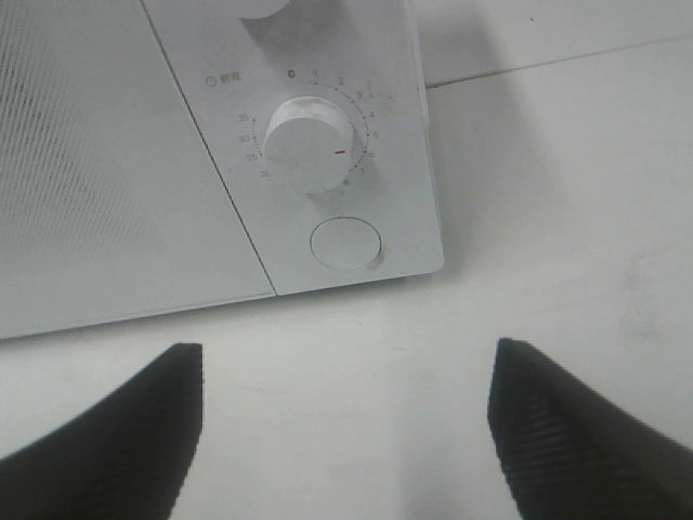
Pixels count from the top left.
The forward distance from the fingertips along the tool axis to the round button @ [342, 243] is 13.6 centimetres.
